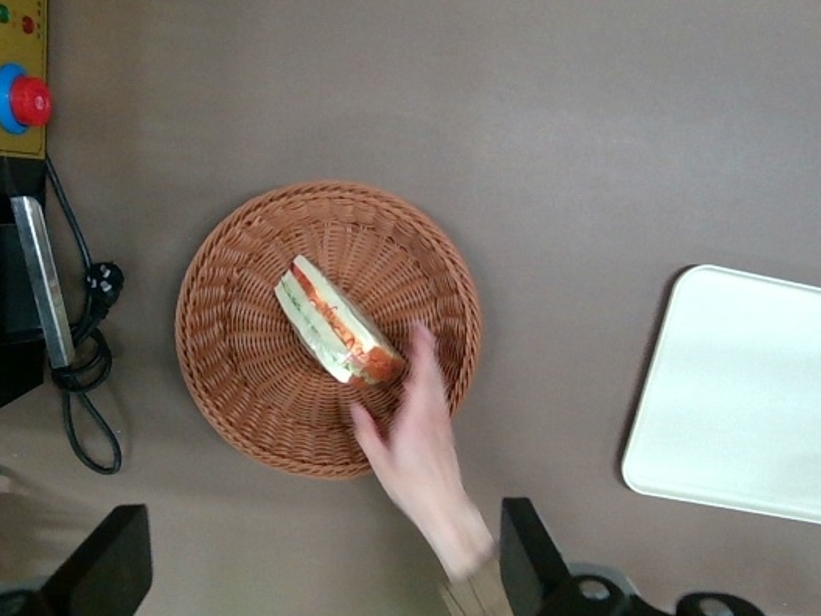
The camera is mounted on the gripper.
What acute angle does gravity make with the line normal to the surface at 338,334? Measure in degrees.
48

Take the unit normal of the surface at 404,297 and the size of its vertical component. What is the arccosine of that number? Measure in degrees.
1

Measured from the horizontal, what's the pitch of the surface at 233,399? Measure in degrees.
57

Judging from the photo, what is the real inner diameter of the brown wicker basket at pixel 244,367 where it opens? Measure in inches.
10.7

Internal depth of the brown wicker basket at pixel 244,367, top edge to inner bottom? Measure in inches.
1.8

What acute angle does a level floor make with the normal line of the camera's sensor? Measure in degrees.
79

